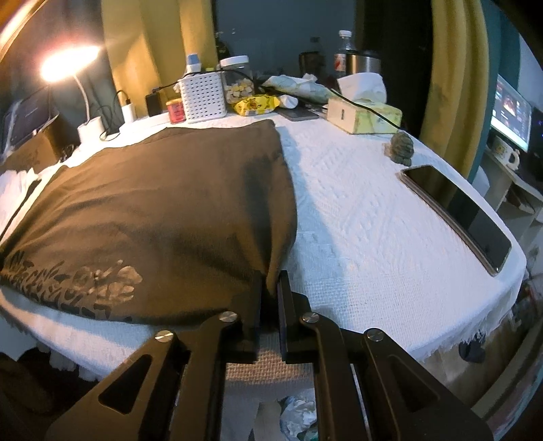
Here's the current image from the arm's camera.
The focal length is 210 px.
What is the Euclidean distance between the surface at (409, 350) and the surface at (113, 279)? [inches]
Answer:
9.1 in
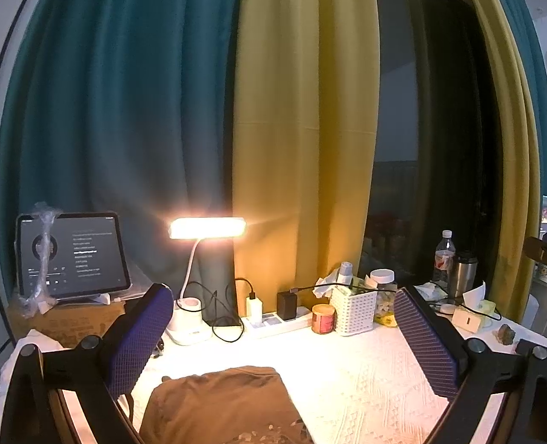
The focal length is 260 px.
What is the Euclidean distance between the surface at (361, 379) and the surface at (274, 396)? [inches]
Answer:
6.9 in
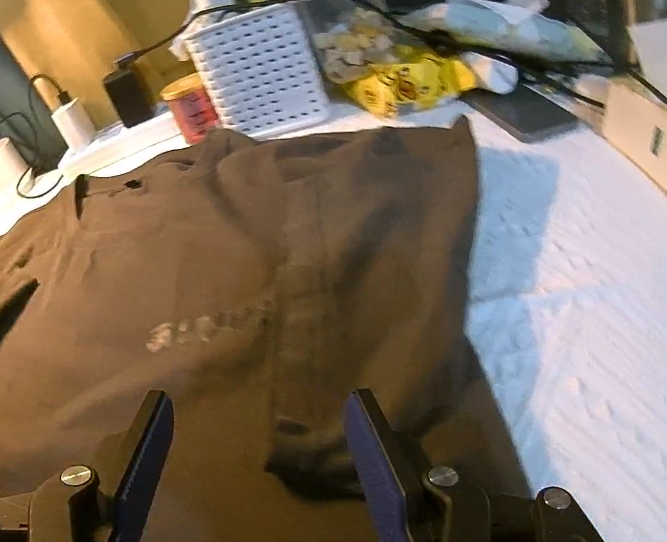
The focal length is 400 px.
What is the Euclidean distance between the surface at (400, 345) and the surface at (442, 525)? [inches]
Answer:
4.0 in
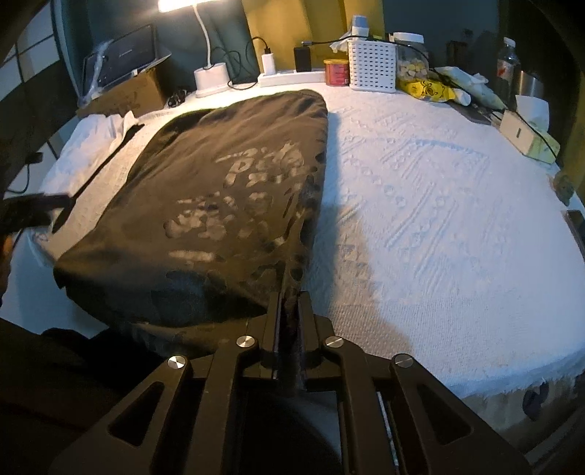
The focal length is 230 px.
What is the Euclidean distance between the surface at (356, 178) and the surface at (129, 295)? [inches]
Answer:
8.5 in
